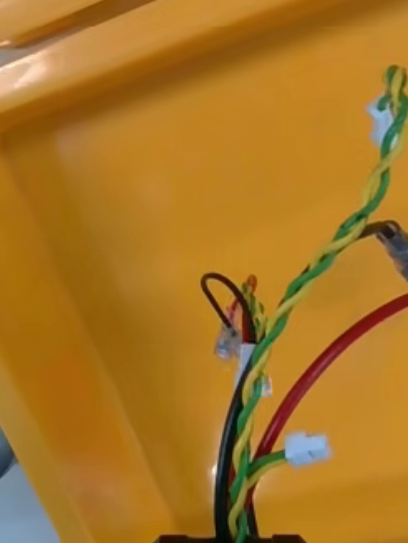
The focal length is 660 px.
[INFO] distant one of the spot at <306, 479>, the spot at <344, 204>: The spot at <306, 479>.
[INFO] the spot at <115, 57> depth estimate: 212 mm.
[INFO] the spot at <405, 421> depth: 319 mm.
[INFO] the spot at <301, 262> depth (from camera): 297 mm.
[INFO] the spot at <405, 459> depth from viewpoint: 326 mm.
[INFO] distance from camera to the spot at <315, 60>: 264 mm.
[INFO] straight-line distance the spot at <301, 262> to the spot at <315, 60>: 89 mm.
